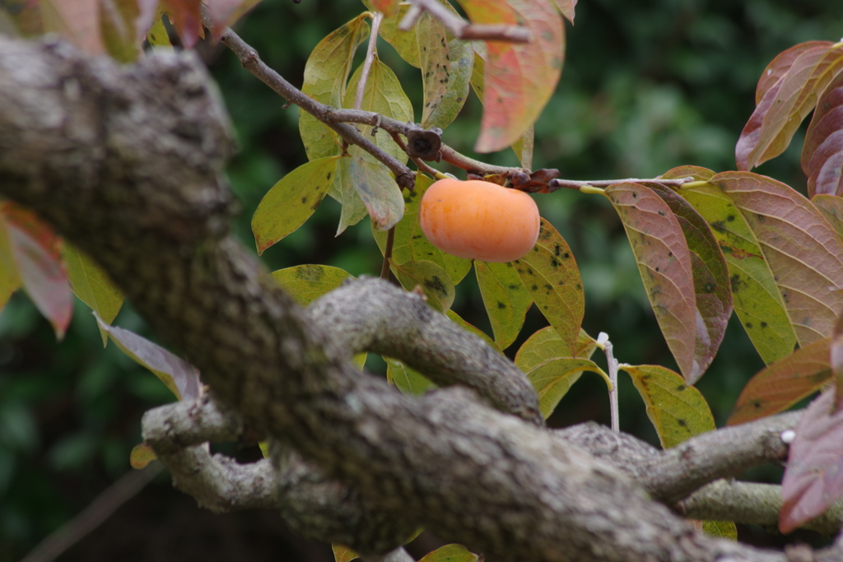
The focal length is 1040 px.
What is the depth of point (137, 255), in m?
0.377
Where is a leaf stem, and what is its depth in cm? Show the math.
Location: (612, 377)
Endpoints: (604, 332), (618, 430)
Apparent size = √((618 - 604)² + (430 - 332)²) = 99 px
True size ≈ 6.2 cm
Depth = focal length × true size / apparent size = 1040 × 6.2 / 99 = 65.1 cm
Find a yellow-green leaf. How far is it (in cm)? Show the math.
Location: (745, 273)
Endpoints: (706, 183), (784, 355)
Apparent size = √((784 - 706)² + (355 - 183)²) = 189 px
True size ≈ 11.0 cm
Depth = focal length × true size / apparent size = 1040 × 11.0 / 189 = 60.5 cm
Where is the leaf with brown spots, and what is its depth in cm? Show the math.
Location: (703, 280)
Endpoints: (673, 190), (710, 364)
Apparent size = √((710 - 673)² + (364 - 190)²) = 178 px
True size ≈ 10.1 cm
Depth = focal length × true size / apparent size = 1040 × 10.1 / 178 = 59.0 cm
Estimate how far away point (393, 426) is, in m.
0.413
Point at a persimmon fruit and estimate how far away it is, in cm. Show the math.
Location: (479, 220)
Endpoints: (421, 208), (537, 231)
Apparent size = √((537 - 421)² + (231 - 208)²) = 118 px
True size ≈ 6.5 cm
Depth = focal length × true size / apparent size = 1040 × 6.5 / 118 = 57.3 cm
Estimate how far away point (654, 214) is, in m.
0.580
